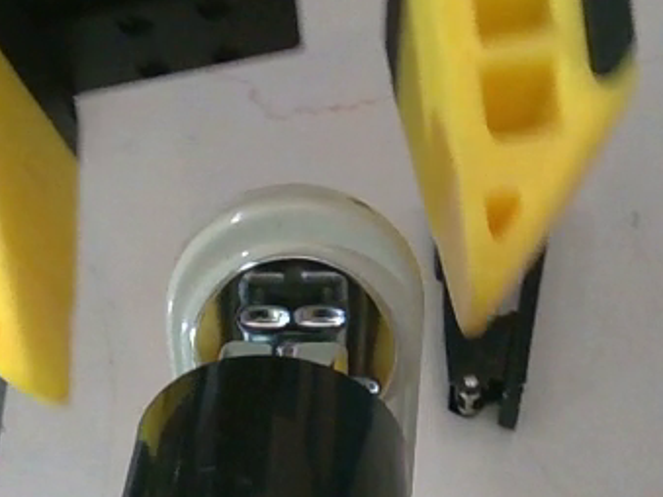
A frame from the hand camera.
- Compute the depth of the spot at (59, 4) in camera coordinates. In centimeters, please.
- About 14.9 cm from the camera.
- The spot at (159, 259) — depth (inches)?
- The spot at (159, 259) sits about 17.1 in away.
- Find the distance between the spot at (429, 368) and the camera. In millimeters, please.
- Looks like 383 mm.
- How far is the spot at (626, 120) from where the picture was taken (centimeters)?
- It's 51.2 cm away.
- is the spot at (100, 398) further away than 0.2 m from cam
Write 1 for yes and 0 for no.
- 1
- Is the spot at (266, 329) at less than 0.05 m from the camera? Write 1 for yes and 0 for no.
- 0
